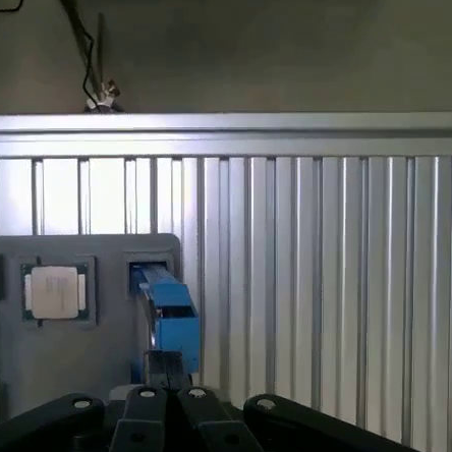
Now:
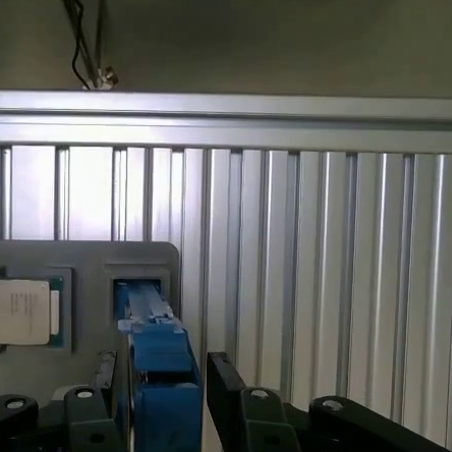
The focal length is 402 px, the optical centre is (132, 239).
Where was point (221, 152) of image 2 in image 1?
[212, 159]
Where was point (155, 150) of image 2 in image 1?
[158, 159]
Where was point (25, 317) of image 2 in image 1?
[59, 295]
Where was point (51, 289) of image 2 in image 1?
[78, 273]
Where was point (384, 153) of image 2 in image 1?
[344, 156]
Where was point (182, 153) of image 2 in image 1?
[181, 161]
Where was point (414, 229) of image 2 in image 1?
[371, 218]
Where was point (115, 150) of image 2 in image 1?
[126, 160]
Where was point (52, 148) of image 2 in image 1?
[75, 160]
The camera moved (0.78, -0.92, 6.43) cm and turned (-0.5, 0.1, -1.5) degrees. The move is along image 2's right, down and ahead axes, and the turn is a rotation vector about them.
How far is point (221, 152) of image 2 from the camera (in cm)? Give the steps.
Same point in image 1: (212, 159)
Lens distortion: small
With the camera's turn undone = (212, 159) rotated by (0.5, -0.1, 1.5) degrees = (214, 157)
Shift in x = 214 - 221 = -7 px, too small to triangulate
Estimated depth: about 27.5 cm
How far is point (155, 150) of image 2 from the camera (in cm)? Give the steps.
Same point in image 1: (158, 159)
Lens distortion: small
With the camera's turn undone = (158, 159) rotated by (0.5, -0.1, 1.5) degrees = (159, 156)
Shift in y = 156 - 150 = 6 px, too small to triangulate
Estimated depth: about 27.5 cm
